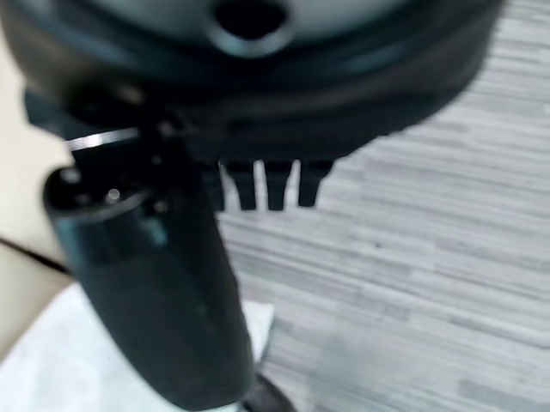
Q1. Can you measure point (265, 292) to point (206, 107)?
[A] 55.5cm
[B] 30.6cm
A1. A

Q2. Find the real distance, not the image one, between point (87, 131) and point (117, 374).
[A] 51.1cm
[B] 27.9cm
[C] 15.2cm
[D] 8.3cm
A2. B

Q3. how far point (216, 275) from point (301, 304)
[A] 51.3cm
[B] 86.6cm
[C] 146.2cm
[D] 246.8cm
A3. A

Q4. delta depth point (216, 275) vs point (206, 107)?
[A] 2.4cm
[B] 4.5cm
A4. A

Q5. Tell me: point (117, 374) or point (154, 292), which is nearer the camera?
[A] point (154, 292)
[B] point (117, 374)
A5. A

Q6. What's the distance from my viewpoint to point (265, 292)?
[A] 110.0cm
[B] 29.8cm
[C] 57.3cm
A6. C

Q7. camera distance: point (87, 131) less than point (301, 304)?
[A] No
[B] Yes
A7. B

